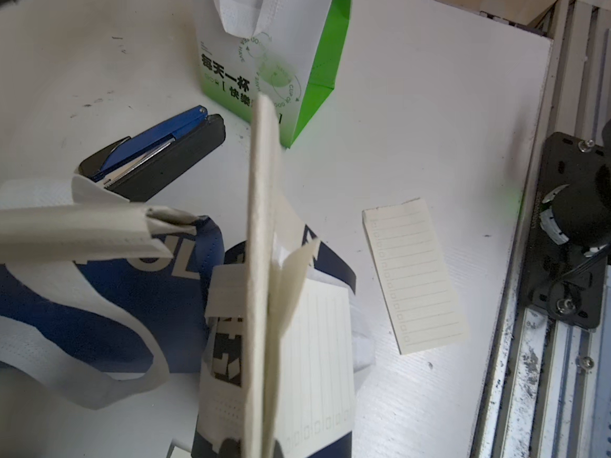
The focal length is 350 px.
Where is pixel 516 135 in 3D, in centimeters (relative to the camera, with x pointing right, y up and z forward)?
(23.3, 9.7, 45.2)

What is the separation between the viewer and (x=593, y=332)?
373 mm

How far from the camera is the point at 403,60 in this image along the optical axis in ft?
1.54

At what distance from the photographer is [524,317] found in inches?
14.62

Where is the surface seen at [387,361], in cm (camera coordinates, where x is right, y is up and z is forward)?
(7.3, -11.6, 33.4)

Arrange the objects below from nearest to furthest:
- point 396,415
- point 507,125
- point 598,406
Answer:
point 396,415
point 598,406
point 507,125

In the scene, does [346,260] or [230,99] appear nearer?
[346,260]

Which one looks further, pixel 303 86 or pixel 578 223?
pixel 578 223

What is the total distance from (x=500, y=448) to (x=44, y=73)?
23.56 inches

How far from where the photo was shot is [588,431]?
13.32 inches

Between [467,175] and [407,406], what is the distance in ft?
0.79

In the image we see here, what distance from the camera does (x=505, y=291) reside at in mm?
379

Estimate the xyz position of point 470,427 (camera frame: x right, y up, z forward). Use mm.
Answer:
(142, -165, 326)

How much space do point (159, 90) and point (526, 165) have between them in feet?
1.38

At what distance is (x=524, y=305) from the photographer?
0.37m

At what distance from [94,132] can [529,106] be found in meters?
0.50

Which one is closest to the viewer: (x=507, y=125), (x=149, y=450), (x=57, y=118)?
(x=149, y=450)

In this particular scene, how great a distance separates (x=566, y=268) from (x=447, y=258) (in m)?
0.11

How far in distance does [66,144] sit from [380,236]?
0.35m

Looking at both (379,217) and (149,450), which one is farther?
(379,217)

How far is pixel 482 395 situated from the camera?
33.8 centimetres

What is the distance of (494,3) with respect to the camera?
0.58m

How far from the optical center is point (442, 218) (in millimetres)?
398
